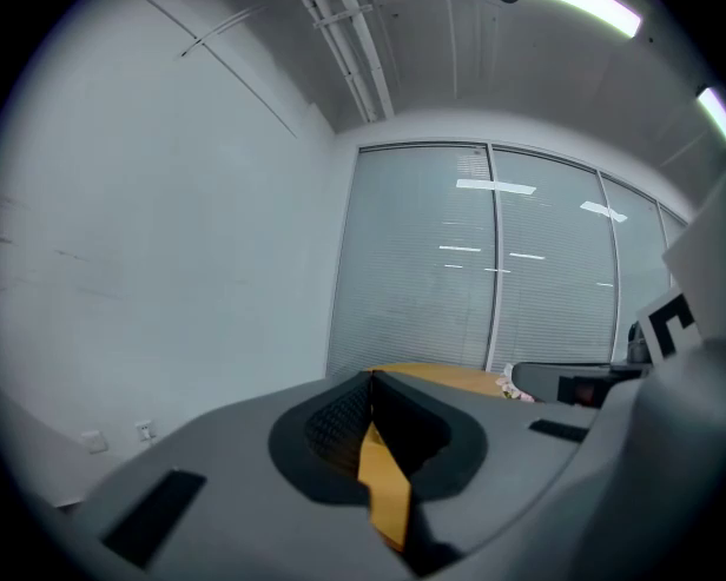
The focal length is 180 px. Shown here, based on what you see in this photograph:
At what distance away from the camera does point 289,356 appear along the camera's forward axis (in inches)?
43.41

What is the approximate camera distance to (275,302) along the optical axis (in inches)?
39.05

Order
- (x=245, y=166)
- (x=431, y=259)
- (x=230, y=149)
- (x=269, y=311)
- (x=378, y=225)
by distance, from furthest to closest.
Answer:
1. (x=378, y=225)
2. (x=431, y=259)
3. (x=269, y=311)
4. (x=245, y=166)
5. (x=230, y=149)

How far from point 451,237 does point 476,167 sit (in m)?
0.604

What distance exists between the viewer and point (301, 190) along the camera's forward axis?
1.072 metres

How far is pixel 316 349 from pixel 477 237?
131.9 cm

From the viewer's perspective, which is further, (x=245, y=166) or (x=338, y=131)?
(x=338, y=131)

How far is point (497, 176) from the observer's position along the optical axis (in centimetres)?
93.1

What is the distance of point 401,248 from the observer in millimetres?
1117

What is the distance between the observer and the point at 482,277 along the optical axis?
959mm

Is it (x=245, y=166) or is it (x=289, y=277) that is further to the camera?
(x=289, y=277)

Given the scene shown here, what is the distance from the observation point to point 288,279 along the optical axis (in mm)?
1068

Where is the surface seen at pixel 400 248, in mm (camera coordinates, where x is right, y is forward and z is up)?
(241, 1120, 277)

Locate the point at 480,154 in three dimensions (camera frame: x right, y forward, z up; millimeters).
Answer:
(870, 977, 1018)

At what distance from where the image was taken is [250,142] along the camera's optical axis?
2.184ft

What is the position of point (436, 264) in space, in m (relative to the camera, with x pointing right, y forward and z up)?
(0.458, 1.047, 0.162)

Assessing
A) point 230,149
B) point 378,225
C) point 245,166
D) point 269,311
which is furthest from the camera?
point 378,225

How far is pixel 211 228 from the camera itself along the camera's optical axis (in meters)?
0.609

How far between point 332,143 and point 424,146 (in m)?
0.799

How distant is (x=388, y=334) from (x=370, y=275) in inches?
15.77

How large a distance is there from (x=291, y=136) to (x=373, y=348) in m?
1.502

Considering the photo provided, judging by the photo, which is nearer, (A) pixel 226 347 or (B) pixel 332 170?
(A) pixel 226 347

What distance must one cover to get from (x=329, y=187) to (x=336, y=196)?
118mm
